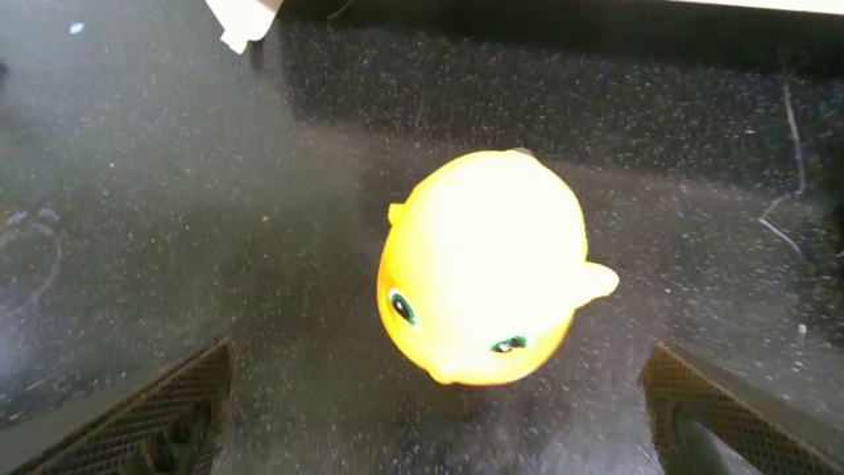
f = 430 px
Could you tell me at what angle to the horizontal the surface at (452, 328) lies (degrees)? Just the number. 36
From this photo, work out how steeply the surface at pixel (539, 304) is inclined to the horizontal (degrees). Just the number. 38
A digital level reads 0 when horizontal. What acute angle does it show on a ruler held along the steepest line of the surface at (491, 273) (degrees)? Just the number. 17
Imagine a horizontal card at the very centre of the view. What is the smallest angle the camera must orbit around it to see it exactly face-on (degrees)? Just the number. 24
